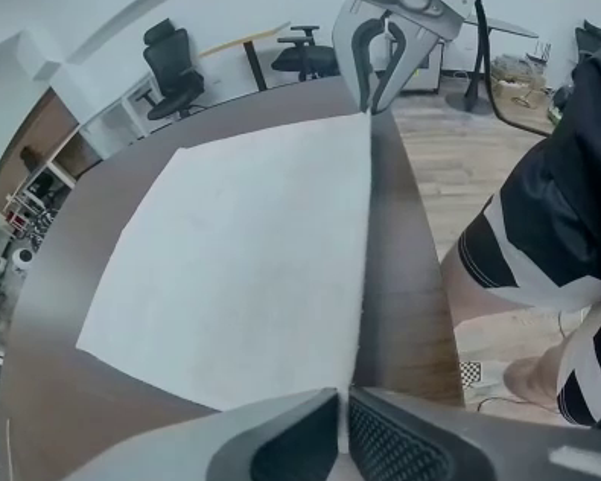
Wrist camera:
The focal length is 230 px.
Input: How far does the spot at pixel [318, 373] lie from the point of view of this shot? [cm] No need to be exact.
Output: Around 12 centimeters.
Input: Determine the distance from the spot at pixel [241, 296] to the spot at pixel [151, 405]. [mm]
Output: About 113 millimeters.
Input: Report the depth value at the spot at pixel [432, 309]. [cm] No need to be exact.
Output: I'd say 12 centimeters.
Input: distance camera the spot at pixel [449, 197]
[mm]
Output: It's about 1070 millimeters away.
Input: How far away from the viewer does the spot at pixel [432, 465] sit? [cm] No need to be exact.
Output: It's roughly 4 centimeters from the lens.
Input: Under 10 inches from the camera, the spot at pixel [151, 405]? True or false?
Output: True.
